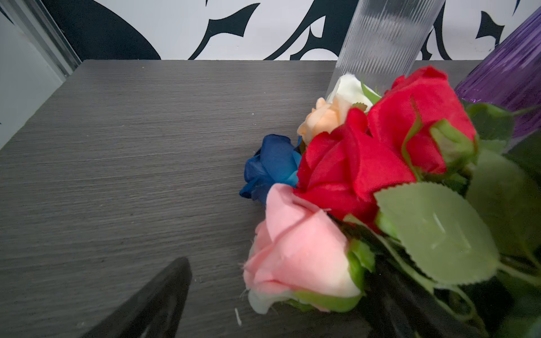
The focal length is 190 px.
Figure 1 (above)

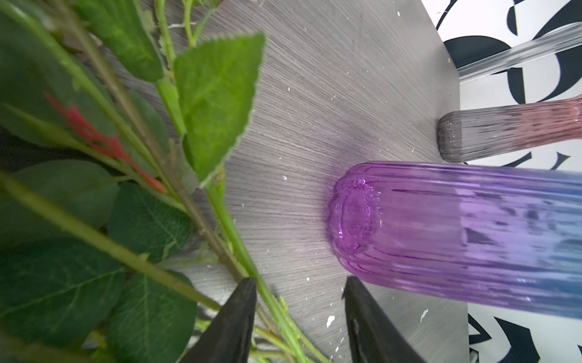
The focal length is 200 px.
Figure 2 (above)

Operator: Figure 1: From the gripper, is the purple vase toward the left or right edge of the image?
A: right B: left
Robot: A: right
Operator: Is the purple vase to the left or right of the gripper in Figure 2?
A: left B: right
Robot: B: right
